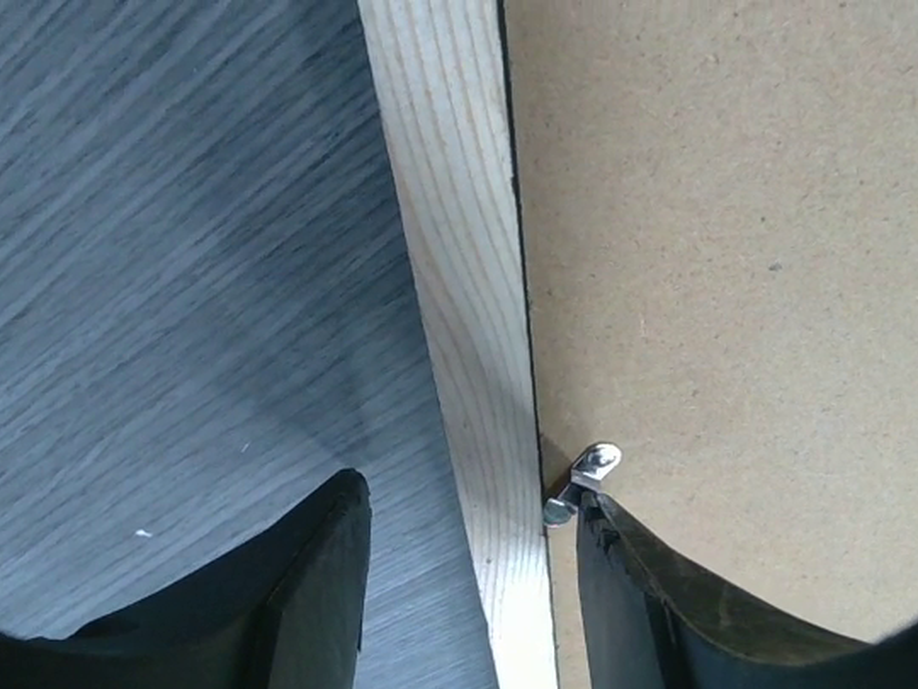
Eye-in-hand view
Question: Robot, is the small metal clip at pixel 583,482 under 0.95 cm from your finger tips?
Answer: no

